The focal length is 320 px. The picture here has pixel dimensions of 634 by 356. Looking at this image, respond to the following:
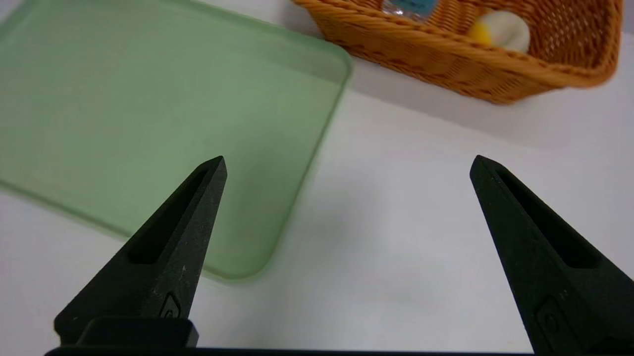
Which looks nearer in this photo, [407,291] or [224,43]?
[407,291]

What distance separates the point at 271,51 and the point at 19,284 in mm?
320

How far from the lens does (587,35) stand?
29.1 centimetres

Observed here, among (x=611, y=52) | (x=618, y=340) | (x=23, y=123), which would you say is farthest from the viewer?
(x=23, y=123)

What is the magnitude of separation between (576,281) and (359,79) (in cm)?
31.8

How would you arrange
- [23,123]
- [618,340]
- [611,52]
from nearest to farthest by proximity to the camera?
[618,340], [611,52], [23,123]

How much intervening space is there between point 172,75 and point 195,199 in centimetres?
30.6

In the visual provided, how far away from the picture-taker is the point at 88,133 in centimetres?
31.6

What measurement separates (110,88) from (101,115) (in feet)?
0.110

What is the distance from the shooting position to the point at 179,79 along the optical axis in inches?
13.57

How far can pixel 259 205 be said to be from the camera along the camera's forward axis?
297mm

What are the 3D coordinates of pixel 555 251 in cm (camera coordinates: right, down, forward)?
(6.1, 1.8, 8.2)

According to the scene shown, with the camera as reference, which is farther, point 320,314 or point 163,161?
point 163,161

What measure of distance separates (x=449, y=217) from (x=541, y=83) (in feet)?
0.455

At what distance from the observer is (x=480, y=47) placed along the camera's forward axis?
0.266m

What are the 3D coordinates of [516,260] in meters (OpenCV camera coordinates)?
(0.055, 0.022, 0.088)

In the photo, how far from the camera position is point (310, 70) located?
0.356m

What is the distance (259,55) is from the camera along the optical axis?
361mm

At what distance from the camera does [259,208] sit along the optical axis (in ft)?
0.971

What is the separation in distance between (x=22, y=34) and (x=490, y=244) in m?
0.542

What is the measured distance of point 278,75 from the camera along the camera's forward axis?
352 mm

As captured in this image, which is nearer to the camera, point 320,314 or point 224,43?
point 320,314

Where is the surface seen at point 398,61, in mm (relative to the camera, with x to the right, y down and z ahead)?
(84, -127, 343)
